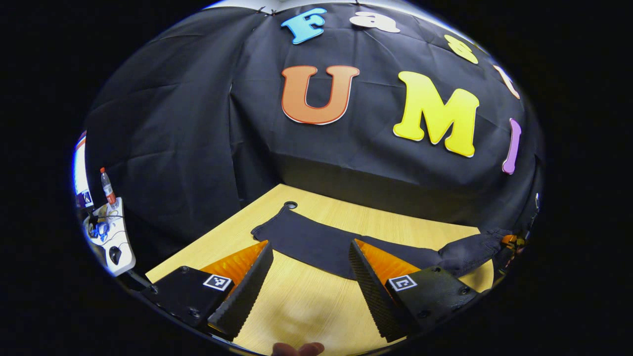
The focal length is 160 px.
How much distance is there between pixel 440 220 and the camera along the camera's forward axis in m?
0.530

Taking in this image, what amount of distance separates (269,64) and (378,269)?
783mm

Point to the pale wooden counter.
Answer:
(316, 301)

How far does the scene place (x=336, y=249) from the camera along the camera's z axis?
41.0 centimetres

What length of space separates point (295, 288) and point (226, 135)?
0.736 meters

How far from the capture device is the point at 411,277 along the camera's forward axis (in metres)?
0.065

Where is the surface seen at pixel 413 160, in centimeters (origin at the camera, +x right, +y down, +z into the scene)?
(31.8, -7.1, 44.4)

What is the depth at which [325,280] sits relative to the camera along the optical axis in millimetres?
320

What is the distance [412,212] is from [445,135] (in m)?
0.375

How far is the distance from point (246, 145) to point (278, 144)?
0.203m

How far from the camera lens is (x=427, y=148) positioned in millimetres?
409

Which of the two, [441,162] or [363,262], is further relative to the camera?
[441,162]

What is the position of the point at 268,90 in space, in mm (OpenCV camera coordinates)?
(-190, -411, 524)

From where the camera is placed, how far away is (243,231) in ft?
1.444

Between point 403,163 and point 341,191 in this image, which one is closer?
point 403,163

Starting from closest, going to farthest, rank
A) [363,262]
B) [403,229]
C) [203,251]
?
[363,262]
[203,251]
[403,229]

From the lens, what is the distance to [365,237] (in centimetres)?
46.1

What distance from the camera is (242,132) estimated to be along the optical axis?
64.6 centimetres
